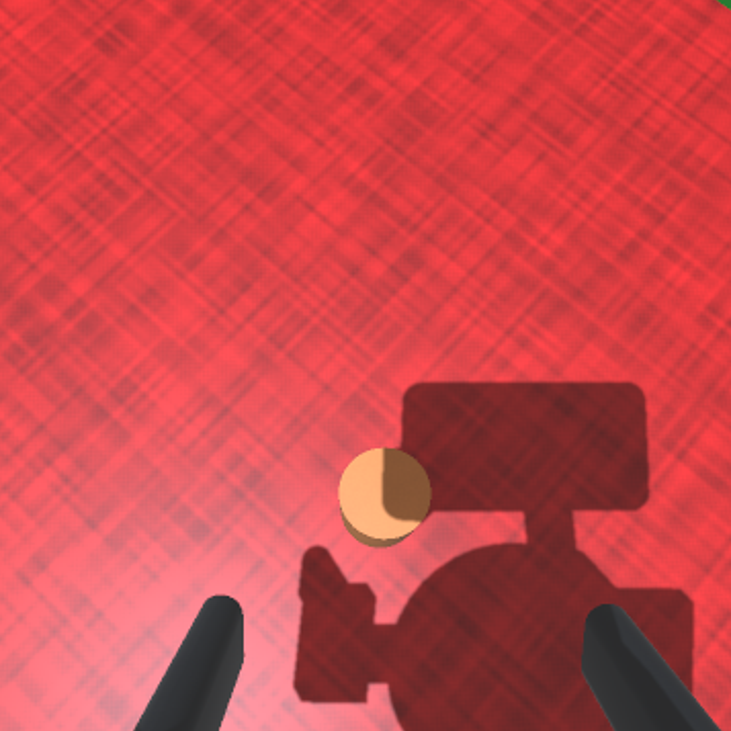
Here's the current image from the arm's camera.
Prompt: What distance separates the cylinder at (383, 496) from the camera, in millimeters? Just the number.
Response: 195

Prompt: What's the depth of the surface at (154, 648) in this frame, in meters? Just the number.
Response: 0.212

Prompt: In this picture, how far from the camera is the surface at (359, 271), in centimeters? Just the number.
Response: 25.9

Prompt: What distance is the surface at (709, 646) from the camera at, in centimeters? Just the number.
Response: 21.6

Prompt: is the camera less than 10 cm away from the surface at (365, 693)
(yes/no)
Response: no

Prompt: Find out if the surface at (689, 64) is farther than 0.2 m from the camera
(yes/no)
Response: yes

